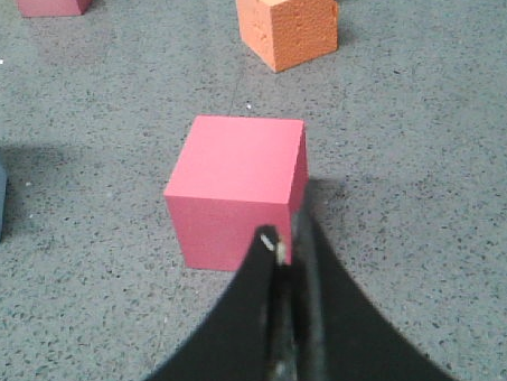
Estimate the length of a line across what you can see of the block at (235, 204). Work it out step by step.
Physical span ≈ 8.2 cm
Opposite edges: (232, 270), (239, 118)
Span in the image = sqrt((239 - 232)^2 + (270 - 118)^2) = 152 px
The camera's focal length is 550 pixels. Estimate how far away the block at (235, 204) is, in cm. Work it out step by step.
Depth = focal length * physical span / span in the image = 550 * 8.2 / 152 = 29.7 cm
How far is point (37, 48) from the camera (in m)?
0.500
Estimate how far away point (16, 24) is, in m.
0.539
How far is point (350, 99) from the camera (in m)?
0.410
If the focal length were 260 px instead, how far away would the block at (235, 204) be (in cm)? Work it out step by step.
Depth = focal length * physical span / span in the image = 260 * 8.2 / 152 = 14.0 cm
